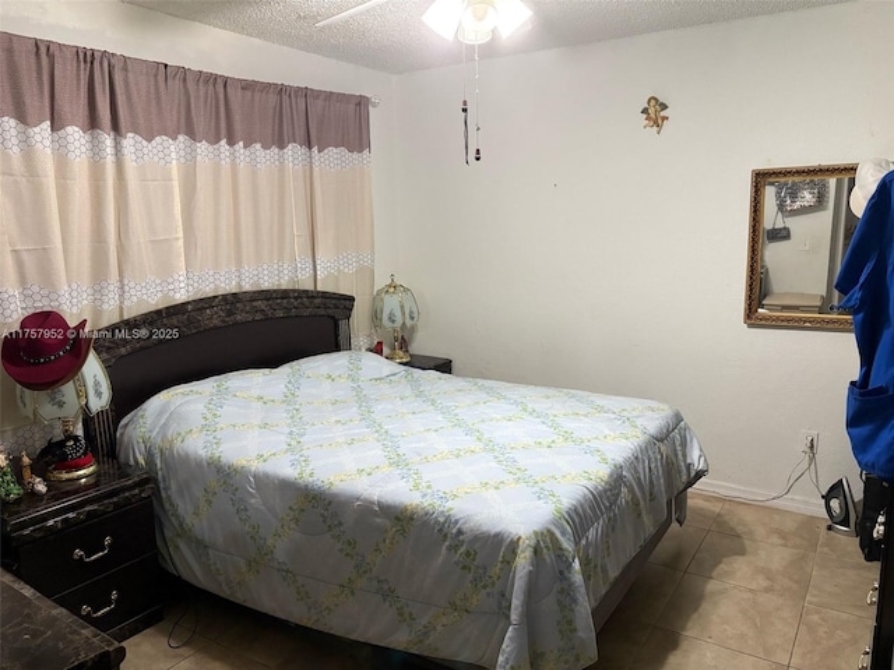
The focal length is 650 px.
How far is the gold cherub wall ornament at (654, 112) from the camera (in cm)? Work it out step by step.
Edge pixels: (660, 100), (644, 128)
True span ≈ 16.8 cm
Span in the image = √((660 - 644)² + (128 - 100)²) = 32 px
Distance from the camera = focal length × true span / span in the image = 650 × 16.8 / 32 = 341.2 cm
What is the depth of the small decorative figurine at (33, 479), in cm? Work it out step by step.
Edge pixels: (21, 453), (46, 492)
True span ≈ 15.9 cm
Span in the image = √((46 - 21)² + (492 - 453)²) = 46 px
Distance from the camera = focal length × true span / span in the image = 650 × 15.9 / 46 = 224.7 cm
